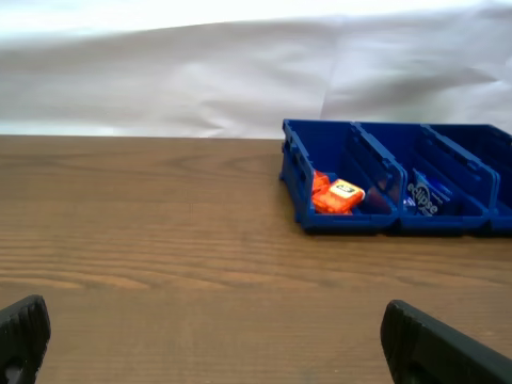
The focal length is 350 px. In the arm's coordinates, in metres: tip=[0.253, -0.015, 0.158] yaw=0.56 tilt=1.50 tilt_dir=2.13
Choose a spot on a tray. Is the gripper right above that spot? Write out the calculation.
Tray: pixel (342, 218)
Spot straight below the gripper: below the image
Offset right in the image ≈ 0.136 m
Offset up in the image ≈ 0.254 m
Image right, in the arm's axes = (cos(yaw), sin(yaw)) = (cos(0.56), sin(0.56)) = (0.847, 0.531)
Image up, in the arm's axes = (-sin(yaw), cos(yaw)) = (-0.531, 0.847)
Move = offset right * image right + offset up * image up = 0.136 * (0.847, 0.531) + 0.254 * (-0.531, 0.847) = (-0.020, 0.287) m
New position = tip + move = (0.253, -0.015) + (-0.020, 0.287) = (0.233, 0.272) m
Length of the move = sqrt((-0.020)^2 + 0.287^2) = 0.288 m
Lined up (within 0.02 m)? 0.288 >= 0.02, so no
